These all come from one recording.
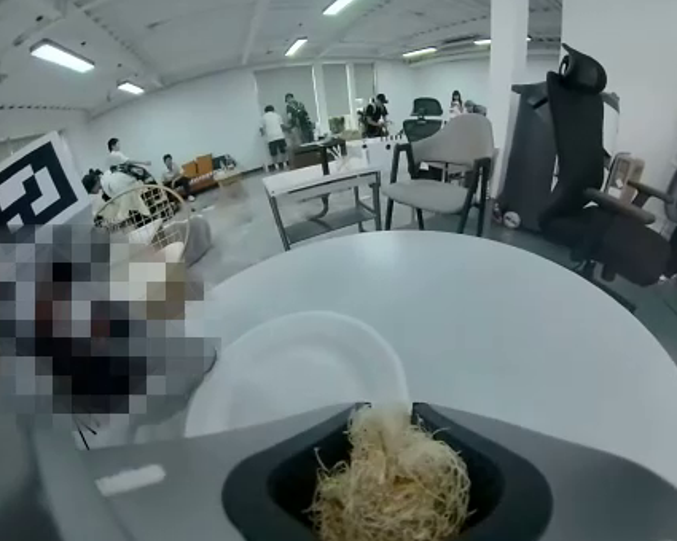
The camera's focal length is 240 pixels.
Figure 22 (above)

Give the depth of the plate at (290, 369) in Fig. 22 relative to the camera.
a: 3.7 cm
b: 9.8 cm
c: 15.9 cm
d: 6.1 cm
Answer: c
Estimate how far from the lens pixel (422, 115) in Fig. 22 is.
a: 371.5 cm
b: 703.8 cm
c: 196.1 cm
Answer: c
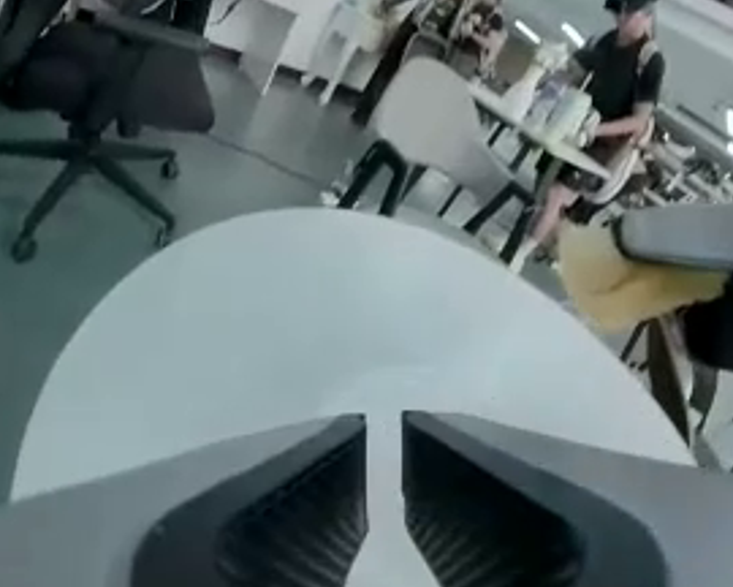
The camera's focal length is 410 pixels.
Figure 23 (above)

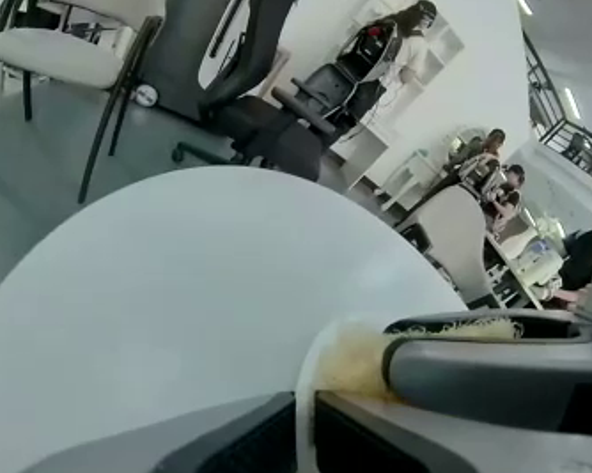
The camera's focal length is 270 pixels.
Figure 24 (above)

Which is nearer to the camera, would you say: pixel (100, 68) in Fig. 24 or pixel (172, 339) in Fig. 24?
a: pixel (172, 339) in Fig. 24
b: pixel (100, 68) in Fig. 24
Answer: a
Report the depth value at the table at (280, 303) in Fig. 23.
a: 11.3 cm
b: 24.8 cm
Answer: b
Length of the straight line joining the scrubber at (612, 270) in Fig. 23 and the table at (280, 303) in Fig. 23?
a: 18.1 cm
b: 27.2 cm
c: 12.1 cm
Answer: a
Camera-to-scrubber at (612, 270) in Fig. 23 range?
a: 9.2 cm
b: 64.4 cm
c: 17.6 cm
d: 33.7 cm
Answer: c
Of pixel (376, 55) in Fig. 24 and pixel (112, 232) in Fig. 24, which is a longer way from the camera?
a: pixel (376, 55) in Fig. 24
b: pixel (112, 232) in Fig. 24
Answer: a
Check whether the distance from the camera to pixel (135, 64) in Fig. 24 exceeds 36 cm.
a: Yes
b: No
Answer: a
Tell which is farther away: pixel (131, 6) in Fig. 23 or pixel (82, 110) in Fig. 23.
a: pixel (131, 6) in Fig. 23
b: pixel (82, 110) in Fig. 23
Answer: a
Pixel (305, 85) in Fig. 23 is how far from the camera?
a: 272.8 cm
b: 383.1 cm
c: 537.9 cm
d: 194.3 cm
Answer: a
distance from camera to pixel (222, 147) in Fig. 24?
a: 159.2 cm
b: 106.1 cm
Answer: a
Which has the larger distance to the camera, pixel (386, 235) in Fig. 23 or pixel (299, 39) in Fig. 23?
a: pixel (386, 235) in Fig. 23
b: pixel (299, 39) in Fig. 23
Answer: b
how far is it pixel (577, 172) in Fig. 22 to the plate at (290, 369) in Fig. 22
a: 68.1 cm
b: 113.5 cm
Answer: b
